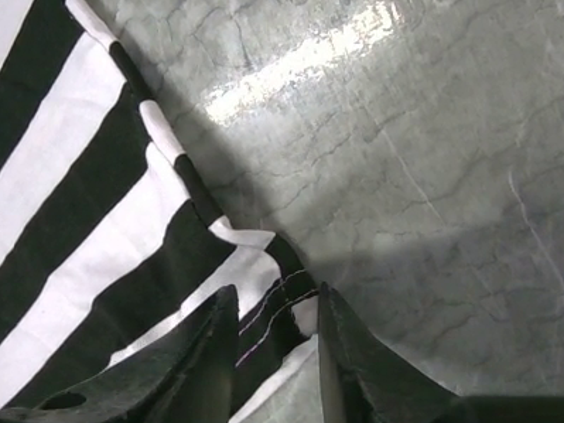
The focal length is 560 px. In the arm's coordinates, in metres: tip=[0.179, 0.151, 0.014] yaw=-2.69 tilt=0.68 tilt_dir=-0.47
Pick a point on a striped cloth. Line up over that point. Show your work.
Striped cloth: at (28, 229)
Spot straight below the gripper: (284, 297)
Offset right in the image: about -0.100 m
Offset up in the image: about 0.004 m
Image right, in the arm's axes = (cos(yaw), sin(yaw)) = (cos(-2.69), sin(-2.69)) = (-0.900, -0.436)
Image up, in the arm's axes = (-sin(yaw), cos(yaw)) = (0.436, -0.900)
Move = offset right * image right + offset up * image up = -0.100 * (-0.900, -0.436) + 0.004 * (0.436, -0.900) = (0.092, 0.040) m
Goal = tip + move = (0.179, 0.151) + (0.092, 0.040) = (0.271, 0.191) m
Length of the move = sqrt(0.092^2 + 0.040^2) = 0.100 m
Already lined up (within 0.02 m)? 0.100 >= 0.02, so no
